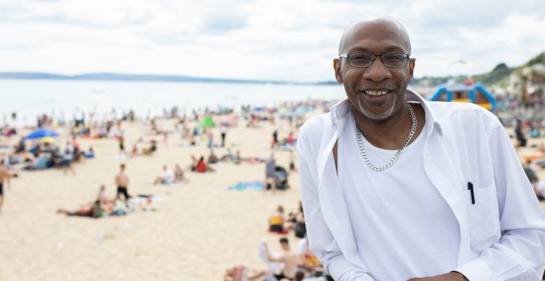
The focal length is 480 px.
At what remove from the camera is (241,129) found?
1379 inches

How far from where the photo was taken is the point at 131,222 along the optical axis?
35.9 feet

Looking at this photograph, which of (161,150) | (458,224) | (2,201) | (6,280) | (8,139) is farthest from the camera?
(8,139)

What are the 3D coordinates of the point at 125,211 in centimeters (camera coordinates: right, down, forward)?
(-358, 172, 1159)

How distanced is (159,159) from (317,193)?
20.5 m

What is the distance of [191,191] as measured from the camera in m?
14.3

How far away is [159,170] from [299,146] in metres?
17.6

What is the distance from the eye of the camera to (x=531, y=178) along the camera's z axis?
10.2m

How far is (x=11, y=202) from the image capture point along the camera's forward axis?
1306 centimetres

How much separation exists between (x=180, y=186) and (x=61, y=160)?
233 inches

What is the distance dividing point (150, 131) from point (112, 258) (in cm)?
2494

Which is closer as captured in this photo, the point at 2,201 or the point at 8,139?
the point at 2,201

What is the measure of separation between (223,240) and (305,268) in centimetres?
279

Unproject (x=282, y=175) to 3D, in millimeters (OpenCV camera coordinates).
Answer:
(288, 1048, 14086)

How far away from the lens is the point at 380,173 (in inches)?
51.8

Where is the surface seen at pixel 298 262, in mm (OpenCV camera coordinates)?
(382, 1801, 7063)

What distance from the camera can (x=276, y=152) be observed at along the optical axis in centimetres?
2322

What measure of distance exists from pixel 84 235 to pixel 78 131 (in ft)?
77.3

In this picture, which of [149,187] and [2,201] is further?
[149,187]

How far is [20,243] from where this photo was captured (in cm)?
957

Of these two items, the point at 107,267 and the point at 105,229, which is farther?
the point at 105,229

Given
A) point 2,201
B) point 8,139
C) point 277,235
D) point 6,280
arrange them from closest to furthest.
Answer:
point 6,280
point 277,235
point 2,201
point 8,139

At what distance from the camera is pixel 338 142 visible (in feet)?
4.60
